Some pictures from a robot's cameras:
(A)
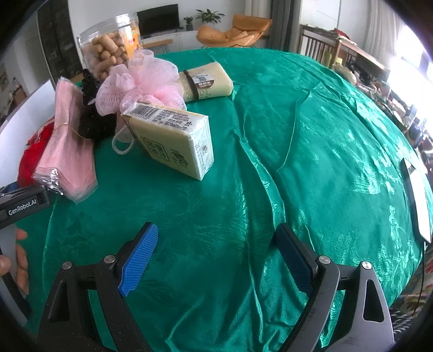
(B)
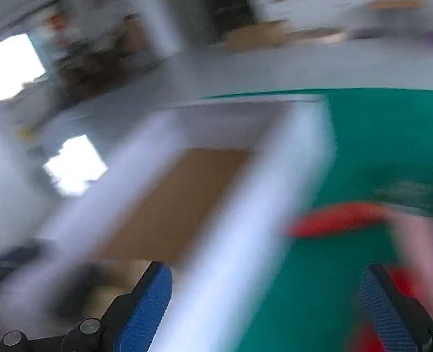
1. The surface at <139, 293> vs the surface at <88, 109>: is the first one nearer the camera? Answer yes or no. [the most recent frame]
Yes.
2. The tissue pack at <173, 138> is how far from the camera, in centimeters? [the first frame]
10.5 centimeters.
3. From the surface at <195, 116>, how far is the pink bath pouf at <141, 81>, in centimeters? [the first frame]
7.7 centimeters.
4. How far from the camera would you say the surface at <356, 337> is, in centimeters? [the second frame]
22.3 centimeters.
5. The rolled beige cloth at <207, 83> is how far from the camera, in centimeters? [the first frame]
18.9 centimeters.
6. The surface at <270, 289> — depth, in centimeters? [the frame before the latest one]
8.9 centimeters.
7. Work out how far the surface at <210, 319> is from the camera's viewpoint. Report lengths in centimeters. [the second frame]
27.2 centimeters.
